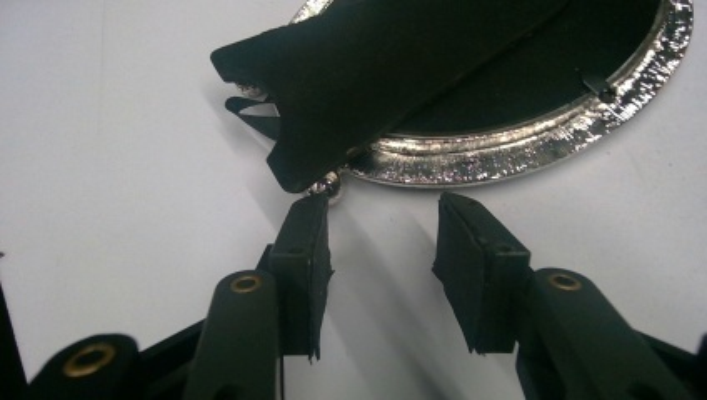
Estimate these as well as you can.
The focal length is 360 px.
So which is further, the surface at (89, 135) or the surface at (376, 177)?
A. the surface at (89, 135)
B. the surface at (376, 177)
A
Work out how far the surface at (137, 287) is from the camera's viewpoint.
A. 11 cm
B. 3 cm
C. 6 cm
A
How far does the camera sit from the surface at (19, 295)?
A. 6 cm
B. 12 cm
B
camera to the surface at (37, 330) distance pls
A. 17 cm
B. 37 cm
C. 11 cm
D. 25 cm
C
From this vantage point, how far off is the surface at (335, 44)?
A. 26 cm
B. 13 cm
B
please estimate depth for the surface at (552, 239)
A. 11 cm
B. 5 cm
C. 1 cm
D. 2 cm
A
